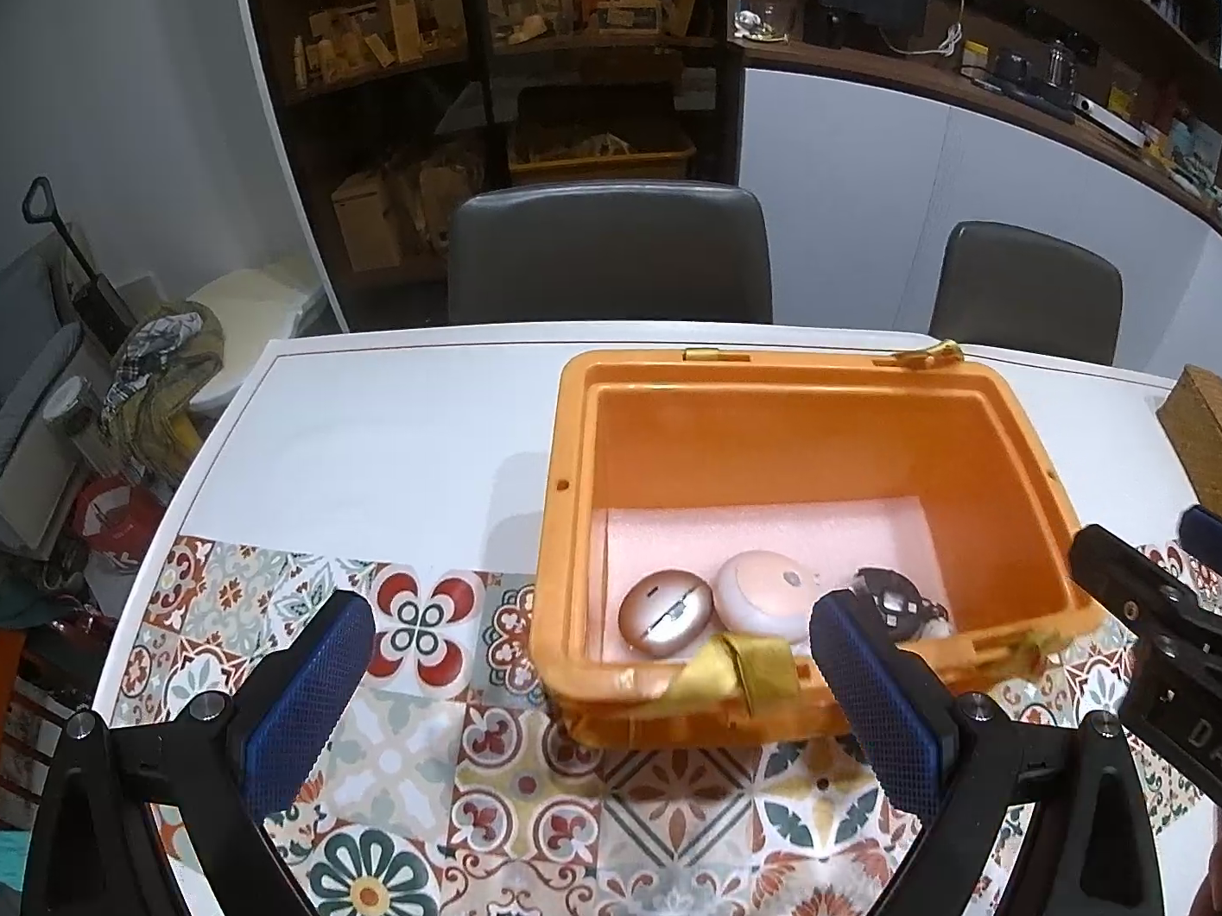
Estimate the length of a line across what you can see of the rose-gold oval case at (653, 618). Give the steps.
Real size ≈ 6.1 cm
Endpoints: (623, 636), (709, 587)
Size in the image = √((709 - 623)² + (636 - 587)²) = 99 px
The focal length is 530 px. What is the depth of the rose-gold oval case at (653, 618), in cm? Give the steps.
Depth = focal length · real size / size in the image = 530 · 6.1 / 99 = 32.7 cm
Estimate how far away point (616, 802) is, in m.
0.264
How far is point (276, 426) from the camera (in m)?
0.492
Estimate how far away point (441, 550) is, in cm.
38.8
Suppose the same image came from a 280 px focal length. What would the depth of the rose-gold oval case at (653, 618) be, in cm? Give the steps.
Depth = focal length · real size / size in the image = 280 · 6.1 / 99 = 17.3 cm
